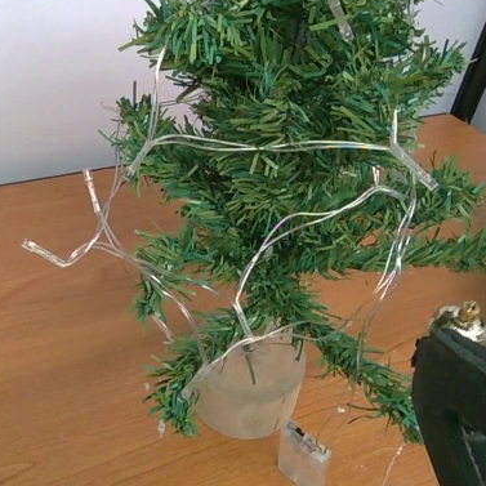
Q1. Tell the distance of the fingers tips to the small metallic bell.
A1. around 291 millimetres

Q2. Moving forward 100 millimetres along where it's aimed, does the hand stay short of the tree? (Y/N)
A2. Y

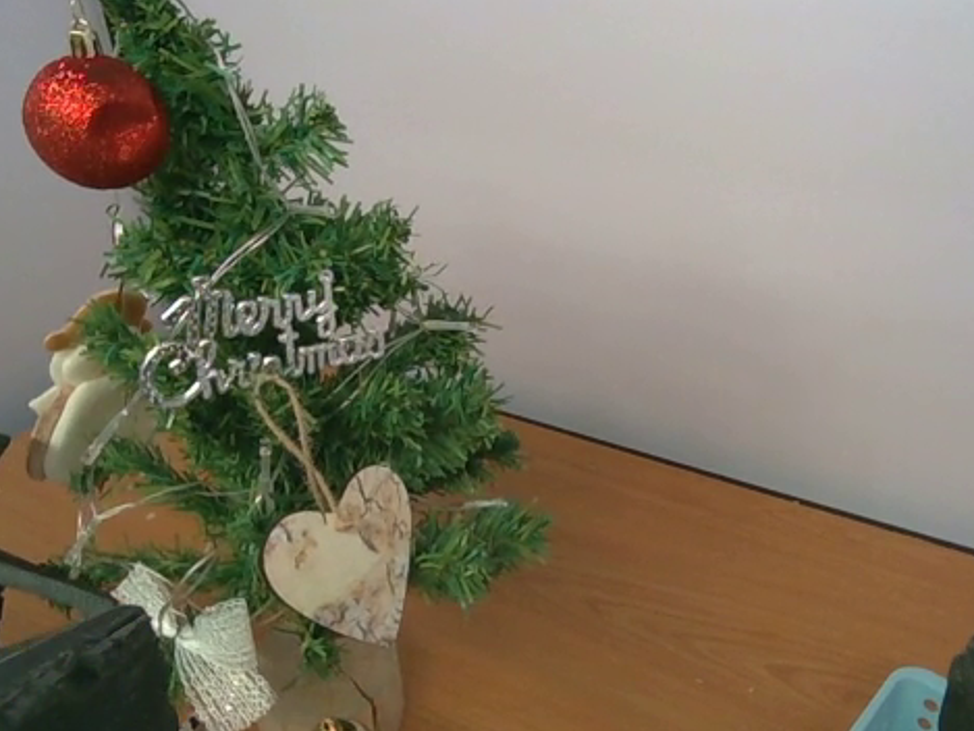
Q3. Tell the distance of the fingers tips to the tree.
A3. around 302 millimetres

